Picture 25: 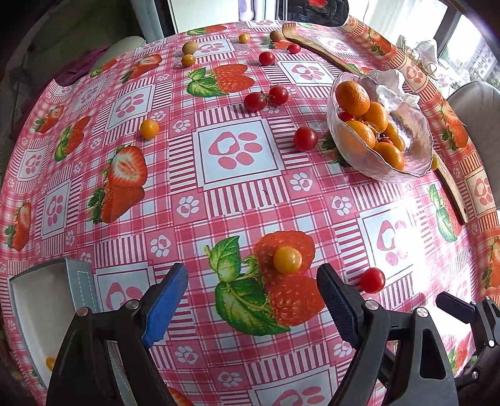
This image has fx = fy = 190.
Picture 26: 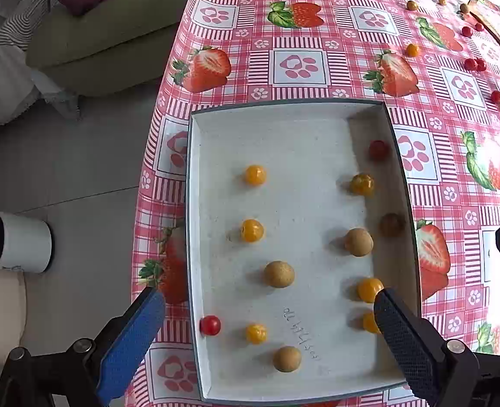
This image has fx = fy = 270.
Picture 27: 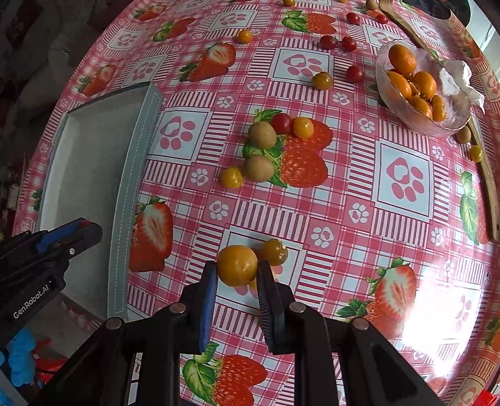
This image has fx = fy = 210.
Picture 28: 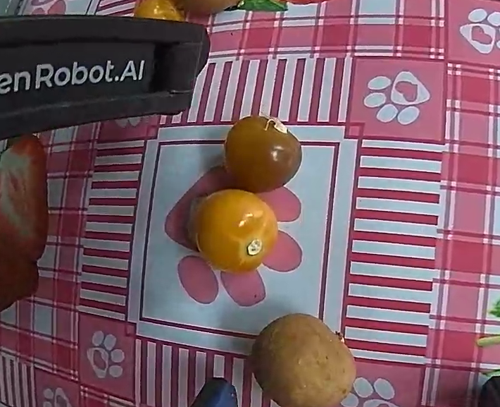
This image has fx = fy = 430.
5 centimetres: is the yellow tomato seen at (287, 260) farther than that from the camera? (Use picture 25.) yes
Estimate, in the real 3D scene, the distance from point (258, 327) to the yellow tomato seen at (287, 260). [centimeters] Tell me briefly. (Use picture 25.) Roughly 5.8 centimetres.
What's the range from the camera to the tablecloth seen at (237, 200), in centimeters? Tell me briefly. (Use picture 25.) About 15.7 centimetres.
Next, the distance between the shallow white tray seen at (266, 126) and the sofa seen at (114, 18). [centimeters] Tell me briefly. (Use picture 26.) The distance is about 75.2 centimetres.
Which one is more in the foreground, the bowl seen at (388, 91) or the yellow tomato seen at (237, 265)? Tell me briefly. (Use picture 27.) The yellow tomato is nearer.
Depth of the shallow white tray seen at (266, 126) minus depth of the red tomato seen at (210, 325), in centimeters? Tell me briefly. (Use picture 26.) Estimated 5.7 centimetres.
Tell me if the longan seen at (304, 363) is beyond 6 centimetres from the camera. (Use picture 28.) yes
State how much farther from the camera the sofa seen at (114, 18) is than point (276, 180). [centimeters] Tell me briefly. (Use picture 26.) About 34.4 centimetres.
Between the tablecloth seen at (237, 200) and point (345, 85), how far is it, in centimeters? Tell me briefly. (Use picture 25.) That's roughly 14.7 centimetres.
